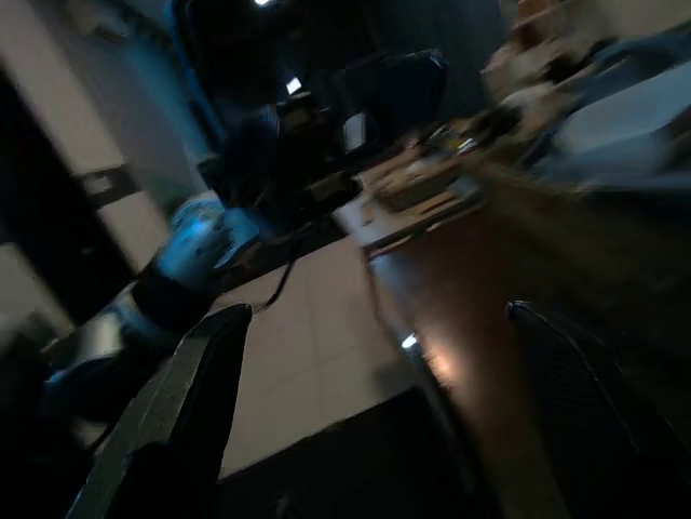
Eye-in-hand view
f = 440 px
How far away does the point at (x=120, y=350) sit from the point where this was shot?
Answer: Its depth is about 11.9 in.
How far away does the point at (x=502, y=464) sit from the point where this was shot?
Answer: Its depth is about 11.8 in.
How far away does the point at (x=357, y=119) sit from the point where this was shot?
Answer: Its depth is about 7.9 in.
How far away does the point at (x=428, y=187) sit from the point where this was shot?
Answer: Its depth is about 33.3 in.
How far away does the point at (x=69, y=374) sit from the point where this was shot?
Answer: Its depth is about 11.8 in.
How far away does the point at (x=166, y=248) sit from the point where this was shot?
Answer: Its depth is about 12.0 in.
